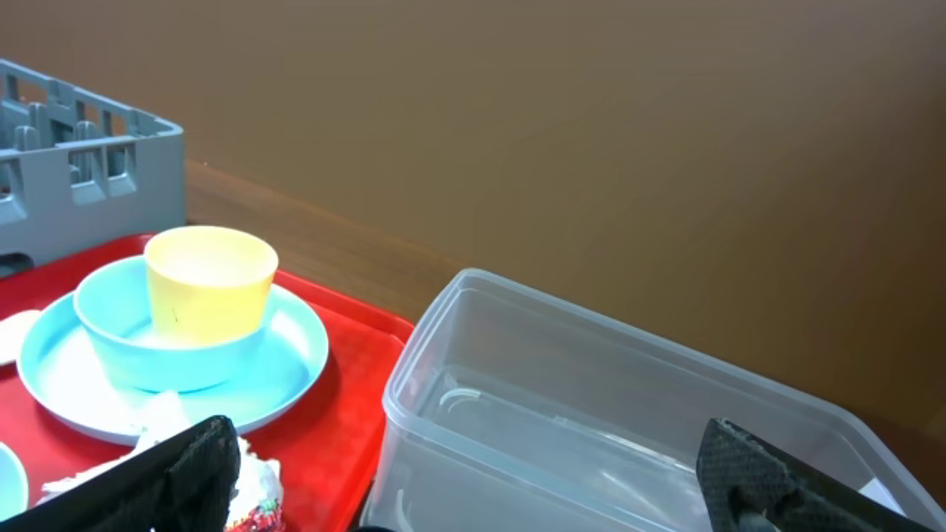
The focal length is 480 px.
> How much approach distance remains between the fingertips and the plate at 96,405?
0.146 m
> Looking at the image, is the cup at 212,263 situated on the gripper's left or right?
left
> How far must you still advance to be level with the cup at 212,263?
0.204 m
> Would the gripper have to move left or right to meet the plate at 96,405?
left
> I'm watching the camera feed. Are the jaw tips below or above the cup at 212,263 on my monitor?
below
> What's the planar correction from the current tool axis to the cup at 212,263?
left 0.165 m and down 0.055 m
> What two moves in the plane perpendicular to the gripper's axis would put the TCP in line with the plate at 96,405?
left 0.220 m and down 0.121 m
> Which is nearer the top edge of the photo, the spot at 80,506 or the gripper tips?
the gripper tips
